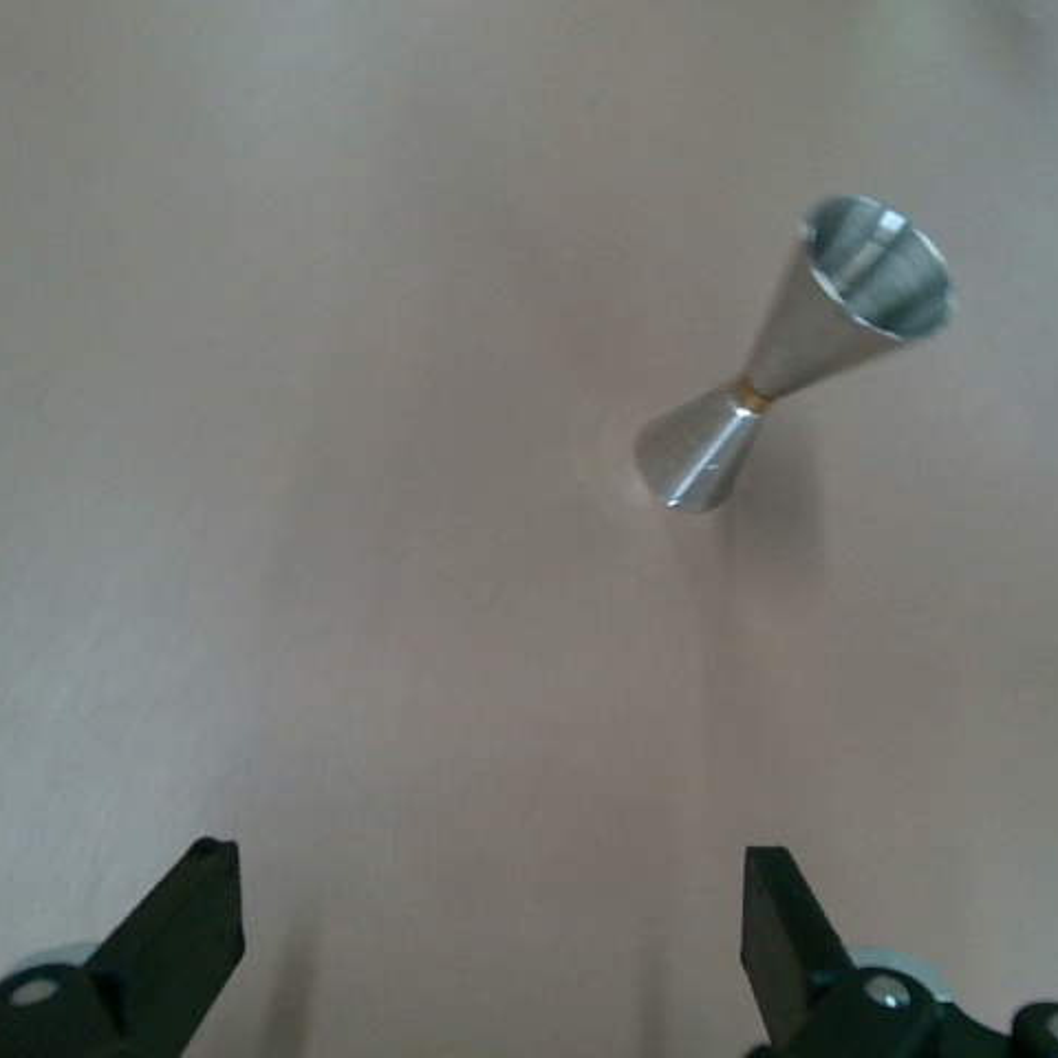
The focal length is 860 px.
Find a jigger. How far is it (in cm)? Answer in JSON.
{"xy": [862, 292], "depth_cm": 23.7}
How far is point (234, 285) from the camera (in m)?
0.289
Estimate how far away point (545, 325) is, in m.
0.327
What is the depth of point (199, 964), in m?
0.133
